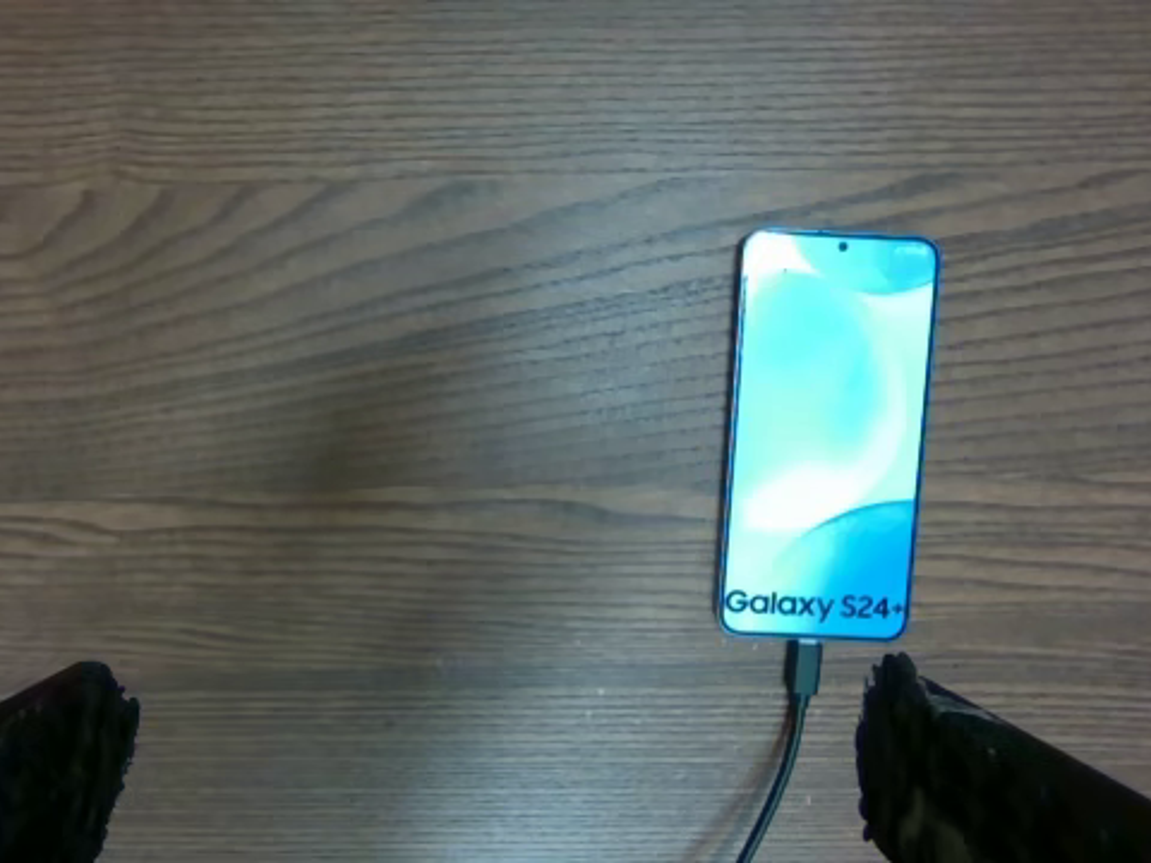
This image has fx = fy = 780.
What distance is the phone from the camera at? Round it.
approximately 30 centimeters
Find the true width of the phone. Round it.
approximately 7 centimeters
Along whichever side is longest, how long is the phone? Round it.
approximately 16 centimeters
